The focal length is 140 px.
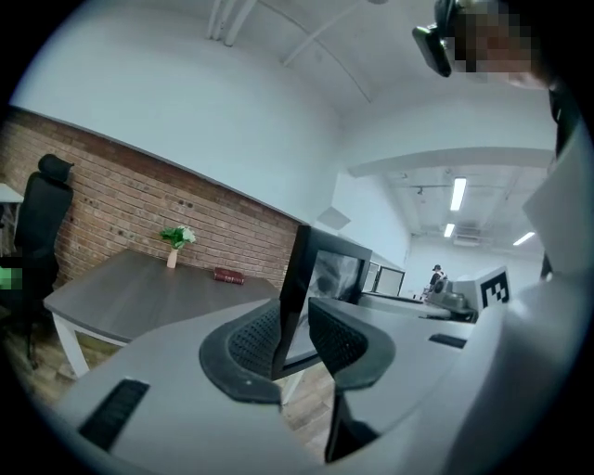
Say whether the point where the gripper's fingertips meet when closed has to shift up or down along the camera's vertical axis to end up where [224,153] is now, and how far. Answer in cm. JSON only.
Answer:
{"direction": "up", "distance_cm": 64.2}

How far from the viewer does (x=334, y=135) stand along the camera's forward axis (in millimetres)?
1569

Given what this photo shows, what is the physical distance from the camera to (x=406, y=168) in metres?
1.058

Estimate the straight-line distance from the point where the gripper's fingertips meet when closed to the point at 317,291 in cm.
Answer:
1.5

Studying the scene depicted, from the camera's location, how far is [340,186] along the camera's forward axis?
4.460 ft

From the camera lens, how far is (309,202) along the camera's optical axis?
142.0cm

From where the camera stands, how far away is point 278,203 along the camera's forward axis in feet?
3.970

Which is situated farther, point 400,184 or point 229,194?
point 400,184

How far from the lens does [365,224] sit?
7.101 feet

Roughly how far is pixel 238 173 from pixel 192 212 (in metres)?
0.467

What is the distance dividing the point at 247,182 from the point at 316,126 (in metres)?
1.084

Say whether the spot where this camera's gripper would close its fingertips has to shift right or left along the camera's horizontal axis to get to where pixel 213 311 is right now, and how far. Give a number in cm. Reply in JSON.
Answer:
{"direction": "left", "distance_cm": 38.0}

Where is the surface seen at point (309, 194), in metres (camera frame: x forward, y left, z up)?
(1.408, -0.140, 0.403)

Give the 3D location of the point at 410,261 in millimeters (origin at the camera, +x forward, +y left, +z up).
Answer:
(4143, -4101, -995)

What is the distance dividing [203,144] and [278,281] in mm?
1403

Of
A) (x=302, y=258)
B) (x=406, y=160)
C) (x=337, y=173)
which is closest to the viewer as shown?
(x=302, y=258)

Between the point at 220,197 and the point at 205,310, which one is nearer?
the point at 205,310

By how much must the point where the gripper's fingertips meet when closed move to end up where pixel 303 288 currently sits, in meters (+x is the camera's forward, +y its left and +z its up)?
(0.001, 0.001, 0.007)

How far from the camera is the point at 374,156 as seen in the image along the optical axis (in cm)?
118.4

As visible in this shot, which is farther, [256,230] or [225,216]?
[256,230]

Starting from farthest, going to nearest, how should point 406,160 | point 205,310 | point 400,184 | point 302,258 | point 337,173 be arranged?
point 400,184 → point 337,173 → point 406,160 → point 205,310 → point 302,258

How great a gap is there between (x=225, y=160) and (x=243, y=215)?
0.469 meters

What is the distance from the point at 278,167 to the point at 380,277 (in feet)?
7.093

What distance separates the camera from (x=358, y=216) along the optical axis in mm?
2022

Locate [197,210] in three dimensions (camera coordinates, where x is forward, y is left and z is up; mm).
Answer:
(937, 754, 178)

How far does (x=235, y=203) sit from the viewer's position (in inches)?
43.73

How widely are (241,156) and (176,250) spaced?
833mm
